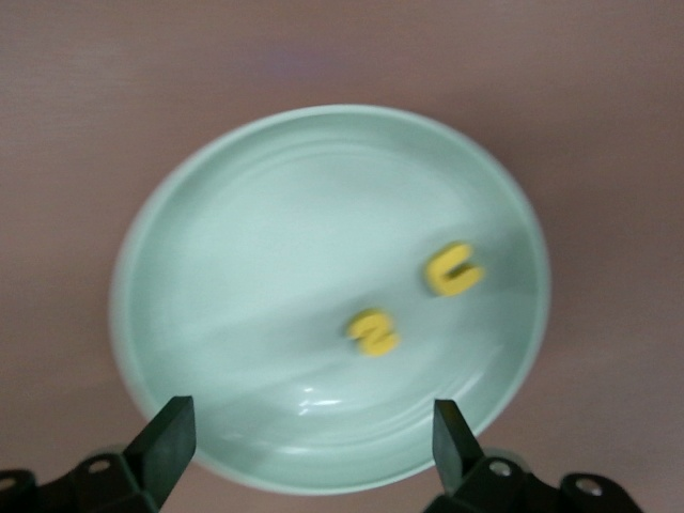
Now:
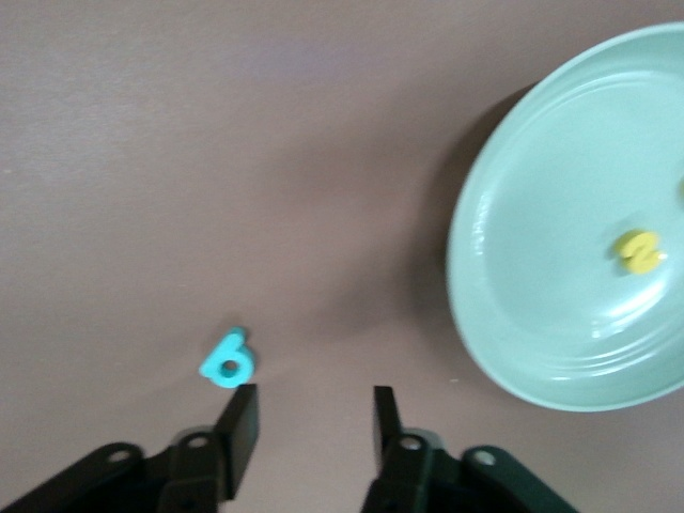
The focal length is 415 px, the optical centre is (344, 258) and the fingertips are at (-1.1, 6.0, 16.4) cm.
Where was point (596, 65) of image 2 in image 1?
[303, 134]
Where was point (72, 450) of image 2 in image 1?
out of view
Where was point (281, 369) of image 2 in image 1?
out of view
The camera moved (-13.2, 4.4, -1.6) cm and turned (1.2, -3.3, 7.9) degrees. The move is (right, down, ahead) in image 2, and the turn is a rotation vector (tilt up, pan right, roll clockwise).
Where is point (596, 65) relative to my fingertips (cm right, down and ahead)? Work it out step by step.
Same point in image 1: (303, 134)
Lens distortion: small
Corrected for the turn = (303, 134) rotated by (-1.2, 3.3, -7.9) degrees = (311, 149)
Parallax in x = 311 - 596 = -285 px
Pixels from centre = 311 - 344 = -33 px
Depth = (focal length * move right - pixels from centre * move ahead) / parallax = (415 * (-13.2) - (-33) * (-1.6)) / (-285) = (-5478 - 52.8) / (-285) = -5530.8 / (-285) = 19.4 cm
Right of the camera: about 12.0 cm
Down from the camera: about -9.1 cm
Offset = (right, down, depth) - fingertips = (12.0, -9.1, 19.4) - (-1.1, 6.0, 16.4) = (13.1, -15.1, 3.0) cm
Would closing now pinch that exact spot? no
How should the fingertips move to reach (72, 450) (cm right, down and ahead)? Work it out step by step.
Same point in image 1: out of view, so can't triangulate
Depth: about 23.7 cm
Right of the camera: about -15.8 cm
Down from the camera: about 11.1 cm
Offset = (right, down, depth) - fingertips = (-15.8, 11.1, 23.7) - (-1.1, 6.0, 16.4) = (-14.7, 5.1, 7.3) cm
Would closing now pinch that exact spot? no
